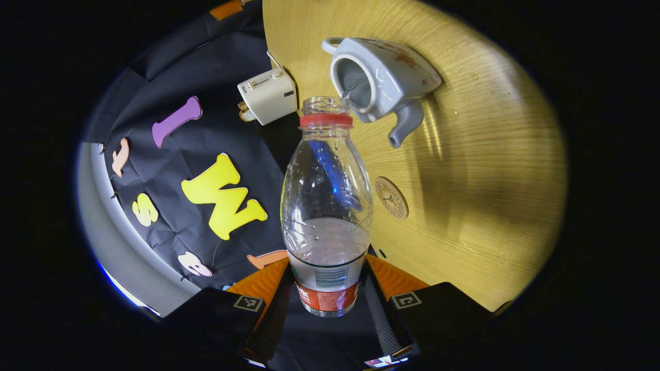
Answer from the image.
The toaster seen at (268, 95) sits 33.4 centimetres from the camera.
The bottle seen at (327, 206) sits 8.4 centimetres from the camera.
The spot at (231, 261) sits 64.6 centimetres from the camera.
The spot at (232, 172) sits 59.9 centimetres from the camera.
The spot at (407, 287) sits 7.4 centimetres from the camera.
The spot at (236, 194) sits 60.9 centimetres from the camera.
